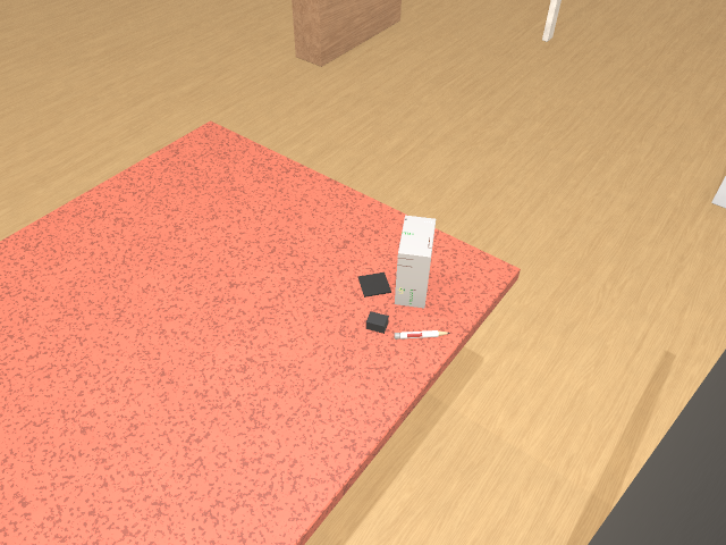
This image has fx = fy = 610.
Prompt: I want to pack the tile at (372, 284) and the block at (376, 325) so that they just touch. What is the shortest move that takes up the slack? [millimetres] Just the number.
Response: 47

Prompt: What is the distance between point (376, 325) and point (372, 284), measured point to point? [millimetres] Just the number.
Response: 101

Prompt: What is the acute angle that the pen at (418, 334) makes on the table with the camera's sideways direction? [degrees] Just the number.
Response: 4

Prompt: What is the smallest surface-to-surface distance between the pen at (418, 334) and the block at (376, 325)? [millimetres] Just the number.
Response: 16

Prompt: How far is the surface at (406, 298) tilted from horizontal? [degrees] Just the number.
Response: 90

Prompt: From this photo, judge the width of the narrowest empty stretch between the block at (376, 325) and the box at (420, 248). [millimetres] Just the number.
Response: 42

